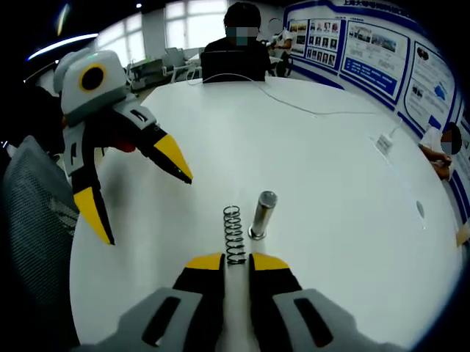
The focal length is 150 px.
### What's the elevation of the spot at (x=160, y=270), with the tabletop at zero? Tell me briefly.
It's 0.0cm up.

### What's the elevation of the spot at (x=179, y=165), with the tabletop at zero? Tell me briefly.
Its height is 4.8cm.

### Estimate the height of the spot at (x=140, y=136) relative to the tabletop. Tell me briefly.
Its height is 6.8cm.

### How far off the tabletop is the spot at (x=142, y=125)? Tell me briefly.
Its height is 7.5cm.

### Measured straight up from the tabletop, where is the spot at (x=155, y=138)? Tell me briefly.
It's 6.5cm up.

